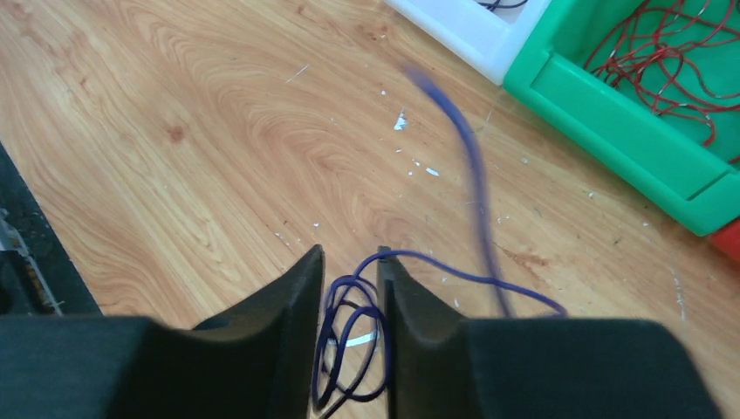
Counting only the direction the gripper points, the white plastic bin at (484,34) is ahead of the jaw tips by 128 millimeters.
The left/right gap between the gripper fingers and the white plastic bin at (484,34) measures 72 millimeters to the right.
